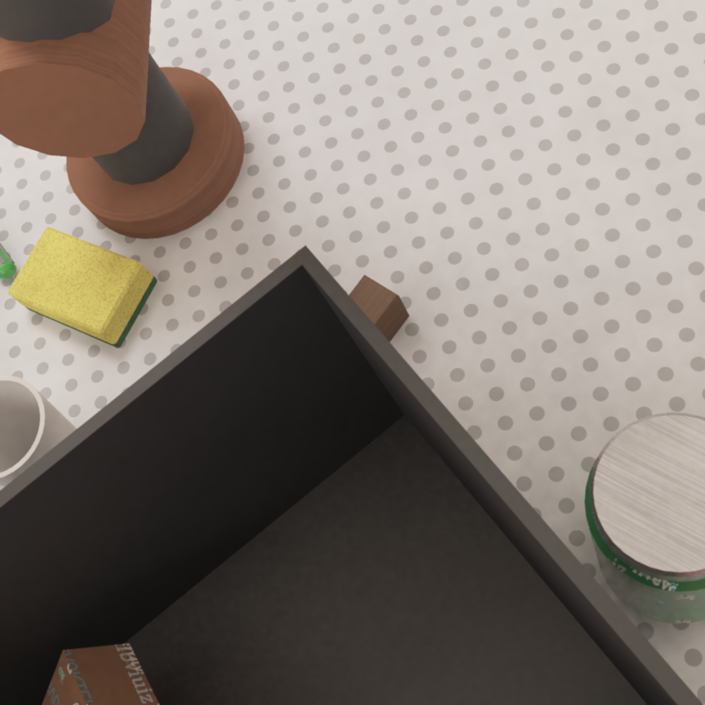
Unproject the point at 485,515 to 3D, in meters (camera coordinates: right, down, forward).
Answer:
(0.079, 0.097, 0.648)

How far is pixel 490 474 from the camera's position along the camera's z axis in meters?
0.432

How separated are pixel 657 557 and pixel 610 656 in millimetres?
103

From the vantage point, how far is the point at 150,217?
2.479 ft

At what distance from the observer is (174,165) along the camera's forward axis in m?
0.759

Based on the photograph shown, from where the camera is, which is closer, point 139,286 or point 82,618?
point 82,618

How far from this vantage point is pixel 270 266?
2.470 feet

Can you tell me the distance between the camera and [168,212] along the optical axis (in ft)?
2.474

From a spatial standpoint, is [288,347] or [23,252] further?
[23,252]

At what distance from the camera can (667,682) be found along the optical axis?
1.271ft

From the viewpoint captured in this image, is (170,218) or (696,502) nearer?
(696,502)

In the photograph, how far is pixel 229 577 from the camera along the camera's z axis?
0.674 m

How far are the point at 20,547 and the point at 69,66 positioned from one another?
273mm

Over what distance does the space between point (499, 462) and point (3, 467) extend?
318 mm

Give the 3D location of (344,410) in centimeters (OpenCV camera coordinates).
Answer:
(-0.5, 3.3, 62.6)

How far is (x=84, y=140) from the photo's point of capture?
685 mm

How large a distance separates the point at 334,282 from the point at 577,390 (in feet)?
0.785
